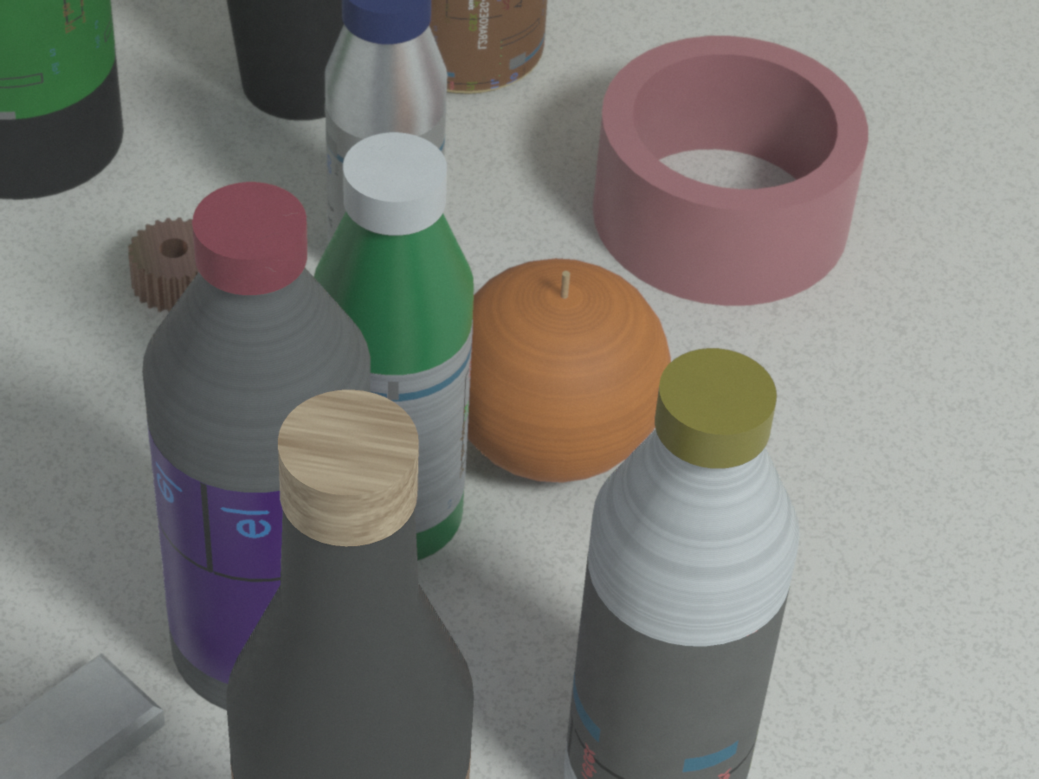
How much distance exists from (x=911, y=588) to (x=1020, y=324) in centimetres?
13.7

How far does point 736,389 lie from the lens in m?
0.584

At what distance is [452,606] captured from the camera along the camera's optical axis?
752 mm

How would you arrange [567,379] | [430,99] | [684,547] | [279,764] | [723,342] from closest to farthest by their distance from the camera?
1. [279,764]
2. [684,547]
3. [567,379]
4. [430,99]
5. [723,342]

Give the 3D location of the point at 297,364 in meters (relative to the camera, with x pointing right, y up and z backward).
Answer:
(-0.060, 0.007, -0.622)

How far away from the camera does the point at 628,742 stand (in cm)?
65.6

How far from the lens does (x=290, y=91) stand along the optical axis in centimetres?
89.8

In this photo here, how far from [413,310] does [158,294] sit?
7.04 inches

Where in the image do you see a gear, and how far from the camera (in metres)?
(162, 262), 0.829 metres

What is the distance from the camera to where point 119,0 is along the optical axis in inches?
37.68

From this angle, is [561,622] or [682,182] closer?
[561,622]

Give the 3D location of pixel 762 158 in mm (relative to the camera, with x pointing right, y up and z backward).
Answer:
(96, 91, -909)

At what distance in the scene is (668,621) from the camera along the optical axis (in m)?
0.610

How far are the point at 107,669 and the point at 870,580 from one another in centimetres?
25.2

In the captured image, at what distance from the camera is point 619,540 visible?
0.608 m

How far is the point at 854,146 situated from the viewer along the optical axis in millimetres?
844

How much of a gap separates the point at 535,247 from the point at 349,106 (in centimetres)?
11.3

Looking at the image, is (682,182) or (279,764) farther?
(682,182)
